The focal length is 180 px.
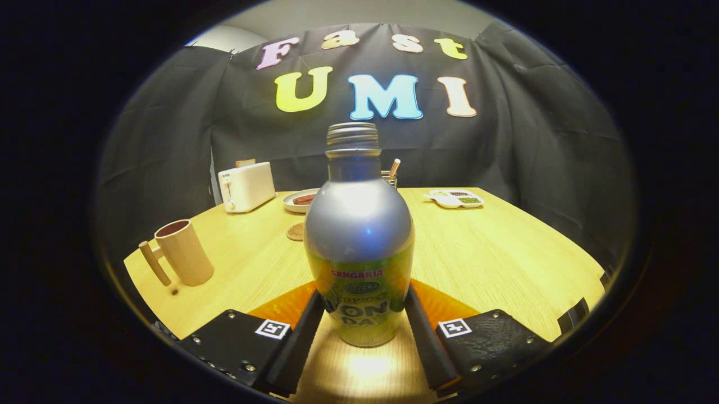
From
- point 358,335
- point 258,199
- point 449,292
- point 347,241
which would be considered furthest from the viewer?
point 258,199

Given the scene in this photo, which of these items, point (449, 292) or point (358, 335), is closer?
point (358, 335)

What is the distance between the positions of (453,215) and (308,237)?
38.6 centimetres

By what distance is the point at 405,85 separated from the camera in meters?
0.626

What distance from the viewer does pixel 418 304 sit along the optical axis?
0.100m

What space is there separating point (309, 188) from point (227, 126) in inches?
29.09

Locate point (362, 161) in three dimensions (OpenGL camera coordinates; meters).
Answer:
(-0.001, 0.026, -0.087)

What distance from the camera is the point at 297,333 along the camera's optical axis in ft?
0.224

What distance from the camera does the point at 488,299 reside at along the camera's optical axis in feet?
0.526

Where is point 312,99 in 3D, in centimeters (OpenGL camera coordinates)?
(-24.7, 59.4, -69.6)

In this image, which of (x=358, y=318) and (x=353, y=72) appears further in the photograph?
(x=353, y=72)

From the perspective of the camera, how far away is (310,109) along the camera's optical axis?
0.715 metres

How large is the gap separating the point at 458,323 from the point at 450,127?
32.76 inches

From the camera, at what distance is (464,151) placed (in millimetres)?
691

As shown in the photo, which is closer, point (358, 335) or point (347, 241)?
point (347, 241)

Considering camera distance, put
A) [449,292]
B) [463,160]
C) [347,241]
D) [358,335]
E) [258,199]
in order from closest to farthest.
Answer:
[347,241] < [358,335] < [449,292] < [258,199] < [463,160]

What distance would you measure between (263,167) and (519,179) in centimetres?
106.4

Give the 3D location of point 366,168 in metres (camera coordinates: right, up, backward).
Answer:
(0.001, 0.023, -0.089)

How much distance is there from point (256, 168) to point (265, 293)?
1.773 feet

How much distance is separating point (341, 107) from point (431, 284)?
823 mm

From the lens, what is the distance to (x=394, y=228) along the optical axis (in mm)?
86

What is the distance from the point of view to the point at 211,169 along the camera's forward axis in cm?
85.0

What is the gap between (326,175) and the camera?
812 mm
